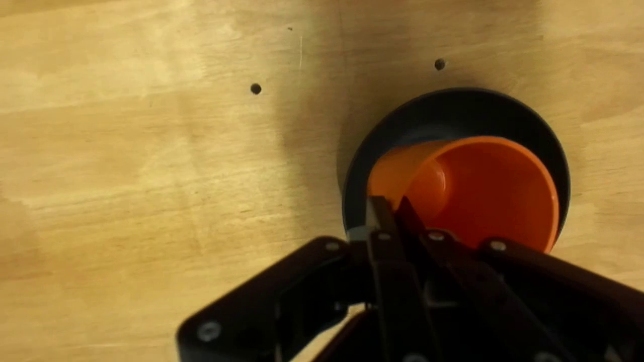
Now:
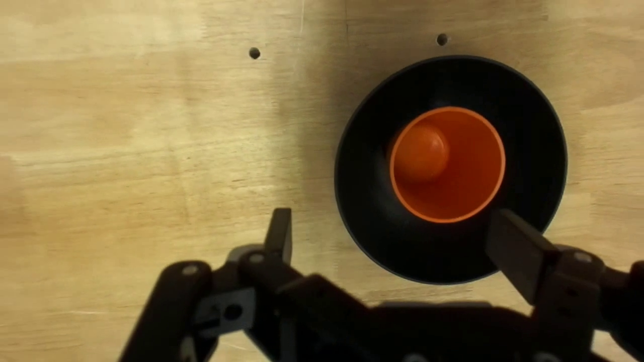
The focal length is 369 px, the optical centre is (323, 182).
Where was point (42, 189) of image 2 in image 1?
[55, 231]
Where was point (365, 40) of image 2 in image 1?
[364, 69]
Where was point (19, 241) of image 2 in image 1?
[36, 281]
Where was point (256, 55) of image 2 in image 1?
[258, 90]
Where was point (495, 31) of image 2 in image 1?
[492, 53]
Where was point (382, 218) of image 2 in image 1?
hidden
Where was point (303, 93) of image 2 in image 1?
[305, 124]
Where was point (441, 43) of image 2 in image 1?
[439, 68]
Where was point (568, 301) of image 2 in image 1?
on the gripper
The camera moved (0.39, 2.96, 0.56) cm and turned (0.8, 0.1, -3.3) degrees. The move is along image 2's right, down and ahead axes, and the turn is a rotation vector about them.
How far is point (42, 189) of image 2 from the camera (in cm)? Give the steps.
Same point in image 1: (55, 231)
Lens distortion: small
Without the rotation = (55, 231) rotated by (-0.8, -0.1, 3.3) degrees = (51, 221)
Disparity in y = 221 - 189 = 32 px
Pixels from centre = 221 - 182 = 39 px
Depth = (focal length * move down - pixels from centre * move ahead) / disparity = (369 * 2.96 - 39 * 0.56) / 32 = (1092.24 - 21.84) / 32 = 1070.4 / 32 = 33.5 cm
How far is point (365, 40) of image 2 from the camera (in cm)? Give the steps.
Same point in image 1: (364, 69)
Lens distortion: small
Without the rotation = (364, 69) rotated by (-0.8, -0.1, 3.3) degrees = (369, 77)
Disparity in y = 77 - 40 = 37 px
Pixels from centre = 77 - 182 = -105 px
Depth = (focal length * move down - pixels from centre * move ahead) / disparity = (369 * 2.96 - (-105) * 0.56) / 37 = (1092.24 - (-58.8)) / 37 = 1151.04 / 37 = 31.1 cm
